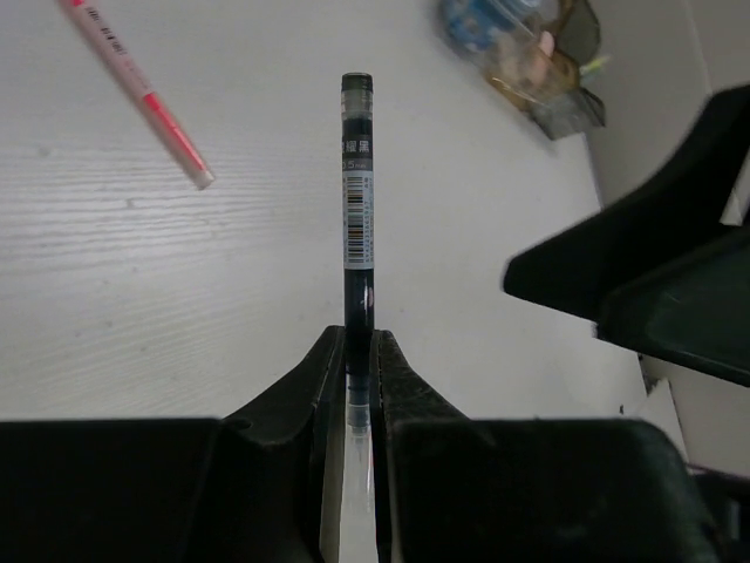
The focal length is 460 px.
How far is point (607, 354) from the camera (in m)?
0.587
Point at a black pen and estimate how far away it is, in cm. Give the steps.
Position in the image: (355, 85)
Opposite edges: (356, 73), (360, 403)
Span in pixels = √((360 - 356)² + (403 - 73)²) = 330 px
True span ≈ 9.7 cm
Distance = focal length · true span / span in pixels = 460 · 9.7 / 330 = 13.5 cm
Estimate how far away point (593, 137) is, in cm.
70.3
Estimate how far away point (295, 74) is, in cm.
31.5
